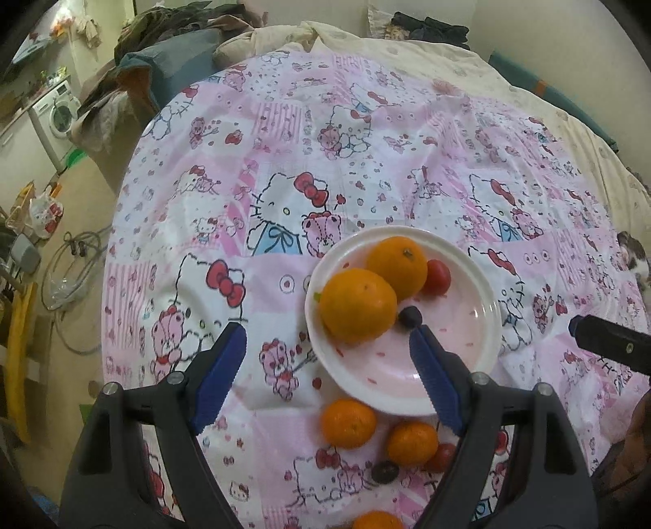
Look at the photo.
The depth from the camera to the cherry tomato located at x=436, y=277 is 241 mm.
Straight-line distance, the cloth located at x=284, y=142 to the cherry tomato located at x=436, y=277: 297 mm.
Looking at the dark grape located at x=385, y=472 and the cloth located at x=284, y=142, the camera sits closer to the dark grape.
